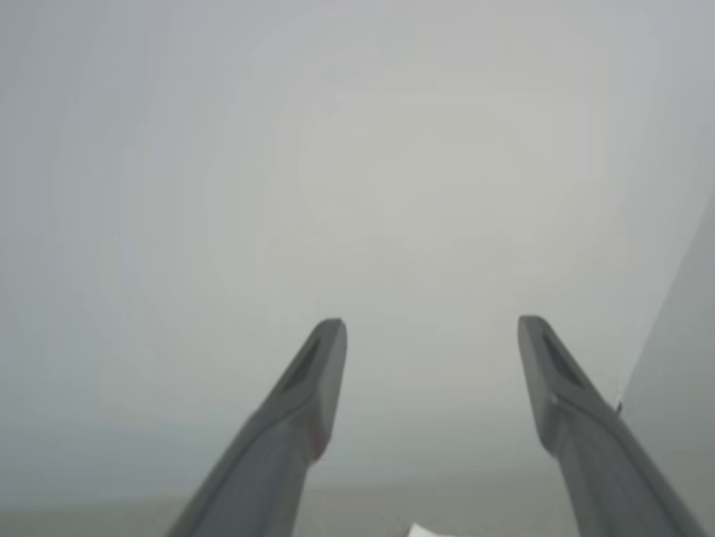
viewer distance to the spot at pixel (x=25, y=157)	36.3 centimeters
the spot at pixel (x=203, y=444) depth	48.1 centimeters
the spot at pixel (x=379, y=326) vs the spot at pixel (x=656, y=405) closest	The spot at pixel (x=379, y=326)
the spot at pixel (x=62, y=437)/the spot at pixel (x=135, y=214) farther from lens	The spot at pixel (x=62, y=437)
